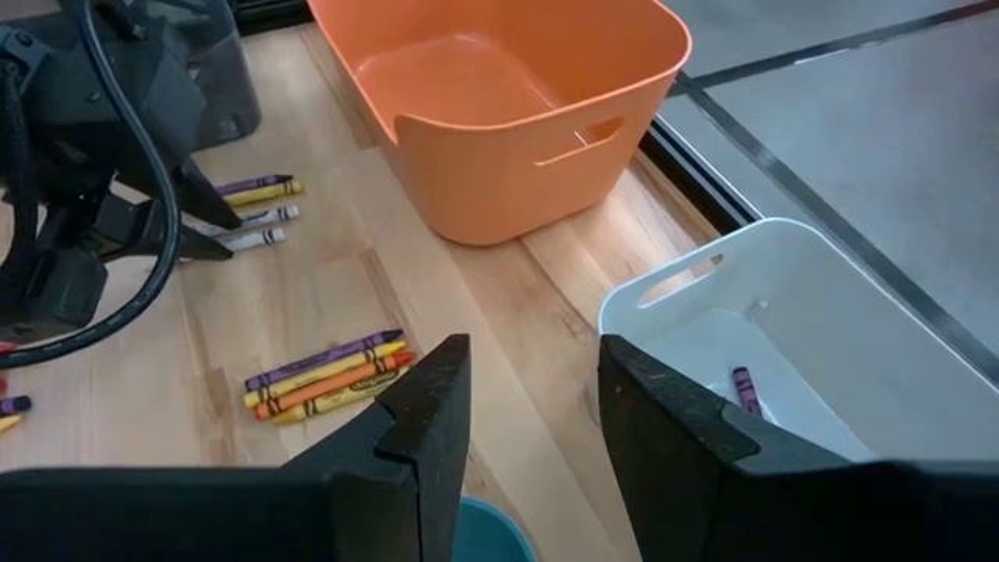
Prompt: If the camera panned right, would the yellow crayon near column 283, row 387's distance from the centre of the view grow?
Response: Yes

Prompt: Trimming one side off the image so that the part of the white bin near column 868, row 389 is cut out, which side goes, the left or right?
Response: Right

